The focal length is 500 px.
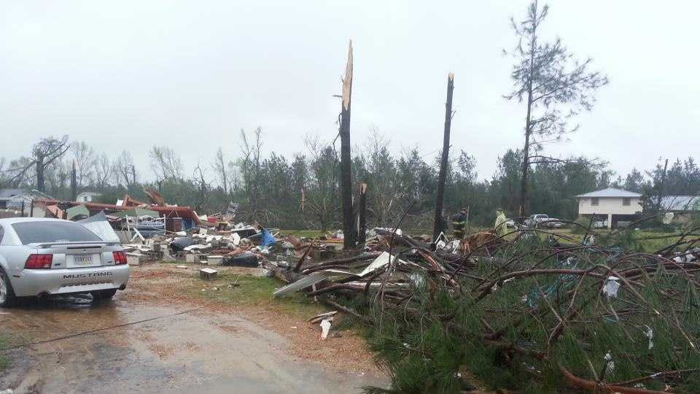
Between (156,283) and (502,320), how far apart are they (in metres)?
8.15

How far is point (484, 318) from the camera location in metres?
4.41

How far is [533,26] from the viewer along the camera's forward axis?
73.3 feet

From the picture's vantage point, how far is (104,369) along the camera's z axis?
16.5ft

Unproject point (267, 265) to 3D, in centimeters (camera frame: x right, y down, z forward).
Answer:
(-225, 185, 1355)

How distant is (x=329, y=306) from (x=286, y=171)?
3674 centimetres

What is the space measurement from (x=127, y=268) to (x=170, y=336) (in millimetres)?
2197

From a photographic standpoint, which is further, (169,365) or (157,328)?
(157,328)

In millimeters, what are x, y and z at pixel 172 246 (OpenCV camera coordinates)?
(-5754, 1595, 16172)

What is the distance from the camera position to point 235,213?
122 feet

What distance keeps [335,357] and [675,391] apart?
3.52 m

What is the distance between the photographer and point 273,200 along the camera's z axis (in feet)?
127

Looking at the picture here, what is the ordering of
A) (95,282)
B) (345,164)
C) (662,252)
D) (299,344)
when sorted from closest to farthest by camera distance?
(662,252) < (299,344) < (95,282) < (345,164)

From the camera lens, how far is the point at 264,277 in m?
11.2

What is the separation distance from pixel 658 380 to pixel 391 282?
12.7 feet

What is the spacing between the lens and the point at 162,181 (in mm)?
50781

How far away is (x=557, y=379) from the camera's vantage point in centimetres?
351

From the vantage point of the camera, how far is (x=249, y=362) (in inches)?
214

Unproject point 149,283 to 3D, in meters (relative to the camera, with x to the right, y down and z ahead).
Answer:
(-4.17, 1.80, 10.37)

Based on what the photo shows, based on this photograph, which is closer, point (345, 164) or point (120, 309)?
point (120, 309)

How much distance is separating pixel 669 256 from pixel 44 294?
779 cm

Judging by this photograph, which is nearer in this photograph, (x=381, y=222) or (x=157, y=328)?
(x=157, y=328)

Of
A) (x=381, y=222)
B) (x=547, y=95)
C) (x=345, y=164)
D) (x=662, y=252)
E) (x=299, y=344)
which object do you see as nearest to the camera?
(x=662, y=252)
